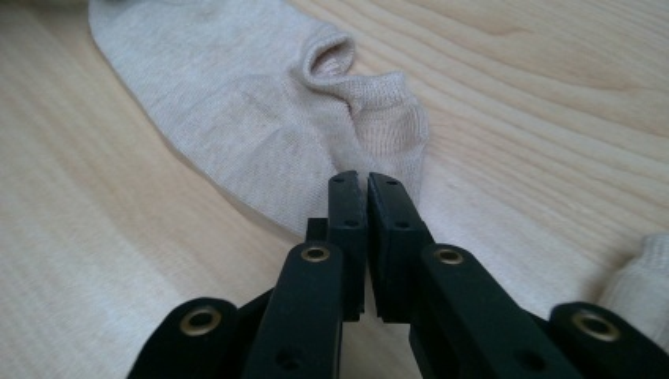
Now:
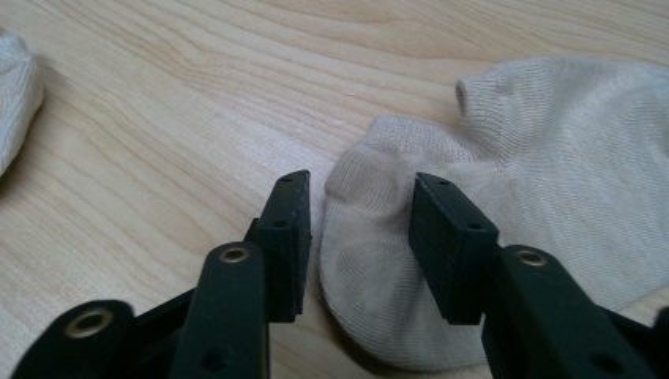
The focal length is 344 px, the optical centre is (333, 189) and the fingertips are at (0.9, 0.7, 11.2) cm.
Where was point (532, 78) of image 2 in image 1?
out of view
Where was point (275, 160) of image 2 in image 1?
[523, 249]
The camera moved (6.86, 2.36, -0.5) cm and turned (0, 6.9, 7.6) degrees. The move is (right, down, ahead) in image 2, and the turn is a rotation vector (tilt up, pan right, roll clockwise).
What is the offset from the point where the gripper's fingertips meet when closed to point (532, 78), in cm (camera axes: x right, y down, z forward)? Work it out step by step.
Match in image 1: out of view, so can't triangulate
Depth ≈ 12.2 cm
Right of the camera = (x - centre x) * depth / focal length = (532 - 333) * 12.2 / 344 = 7.1 cm
Down from the camera = (y - centre y) * depth / focal length = (78 - 189) * 12.2 / 344 = -3.9 cm
Offset = (right, down, depth) - fingertips = (7.1, -3.9, 12.2) - (0.9, 0.7, 11.2) = (6.2, -4.6, 1.0) cm
If I closed now, would that point be between the fingertips? no
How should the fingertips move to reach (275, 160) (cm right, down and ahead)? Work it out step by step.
Match in image 1: (523, 249)
Lens distortion: small
With the camera's turn undone = (523, 249) rotated by (0, -6.9, -7.6) degrees = (478, 224)
Disparity in x = 478 - 275 = 203 px
Pixels from centre = 478 - 333 = 145 px
Depth = (focal length * move right - pixels from centre * move ahead) / disparity = (344 * 6.86 - 145 * (-0.5)) / 203 = (2359.84 - (-72.5)) / 203 = 2432.34 / 203 = 12.0 cm
Right of the camera = (x - centre x) * depth / focal length = (275 - 333) * 12.0 / 344 = -2.0 cm
Down from the camera = (y - centre y) * depth / focal length = (160 - 189) * 12.0 / 344 = -1.0 cm
Offset = (right, down, depth) - fingertips = (-2.0, -1.0, 12.0) - (0.9, 0.7, 11.2) = (-2.9, -1.7, 0.8) cm
If I closed now, would that point be between the fingertips? maybe
